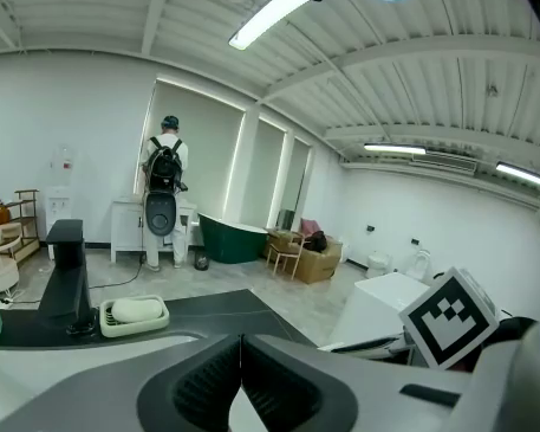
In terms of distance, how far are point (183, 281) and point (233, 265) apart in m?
1.017

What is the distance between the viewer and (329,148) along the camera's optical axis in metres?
5.030

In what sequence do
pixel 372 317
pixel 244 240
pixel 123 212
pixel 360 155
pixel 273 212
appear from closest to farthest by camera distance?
pixel 372 317
pixel 123 212
pixel 244 240
pixel 273 212
pixel 360 155

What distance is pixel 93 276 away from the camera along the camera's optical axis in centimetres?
134.8

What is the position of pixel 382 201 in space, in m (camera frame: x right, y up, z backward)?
(3.073, 0.463, -4.676)

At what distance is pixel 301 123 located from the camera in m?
3.866

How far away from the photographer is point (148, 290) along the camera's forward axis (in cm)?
149.0

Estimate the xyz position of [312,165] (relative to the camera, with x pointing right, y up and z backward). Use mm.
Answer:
(1123, 1344, -4752)

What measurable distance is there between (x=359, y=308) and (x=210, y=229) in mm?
2256

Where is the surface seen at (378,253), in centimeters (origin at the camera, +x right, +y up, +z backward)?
(277.9, -86.5, -421.9)

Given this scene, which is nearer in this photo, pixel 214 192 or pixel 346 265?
pixel 214 192

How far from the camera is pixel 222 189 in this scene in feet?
11.351

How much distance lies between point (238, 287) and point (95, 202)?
2483 millimetres

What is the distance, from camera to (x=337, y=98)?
3014mm

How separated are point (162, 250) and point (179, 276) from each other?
57.8 cm

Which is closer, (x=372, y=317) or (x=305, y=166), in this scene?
(x=372, y=317)

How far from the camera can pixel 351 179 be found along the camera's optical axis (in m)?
5.409

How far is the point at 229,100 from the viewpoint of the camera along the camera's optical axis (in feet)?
10.173

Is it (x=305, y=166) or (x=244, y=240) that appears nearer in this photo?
(x=244, y=240)

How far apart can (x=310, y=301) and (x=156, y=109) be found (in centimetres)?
373.3

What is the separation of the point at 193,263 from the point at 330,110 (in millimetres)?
3857

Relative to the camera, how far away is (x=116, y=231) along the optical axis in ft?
5.788

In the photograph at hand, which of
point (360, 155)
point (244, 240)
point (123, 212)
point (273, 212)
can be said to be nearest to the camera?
point (123, 212)
